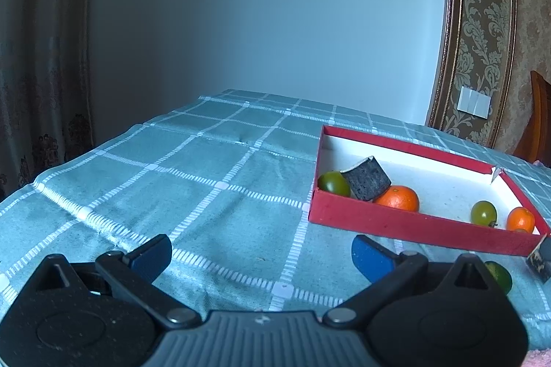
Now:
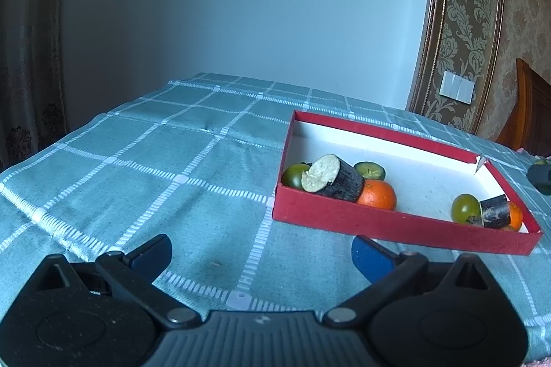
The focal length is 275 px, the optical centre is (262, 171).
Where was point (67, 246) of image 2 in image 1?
[115, 242]
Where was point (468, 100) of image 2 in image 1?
[485, 115]
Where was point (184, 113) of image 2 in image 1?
[218, 126]
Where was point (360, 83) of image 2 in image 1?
[381, 100]
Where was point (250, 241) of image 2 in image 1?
[289, 240]
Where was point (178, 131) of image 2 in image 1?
[215, 142]
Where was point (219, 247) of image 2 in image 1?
[263, 245]
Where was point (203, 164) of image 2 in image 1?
[241, 173]
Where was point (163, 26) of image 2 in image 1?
[190, 42]
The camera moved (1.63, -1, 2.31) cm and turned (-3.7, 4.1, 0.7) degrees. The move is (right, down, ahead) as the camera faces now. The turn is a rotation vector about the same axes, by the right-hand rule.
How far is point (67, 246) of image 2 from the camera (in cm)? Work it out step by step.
In image 1: (115, 242)
Lens distortion: too large to triangulate
Depth by eye ≈ 15.5 cm
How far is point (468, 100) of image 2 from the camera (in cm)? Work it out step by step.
In image 1: (485, 115)
Lens distortion: too large to triangulate
Depth by eye ≈ 79.9 cm
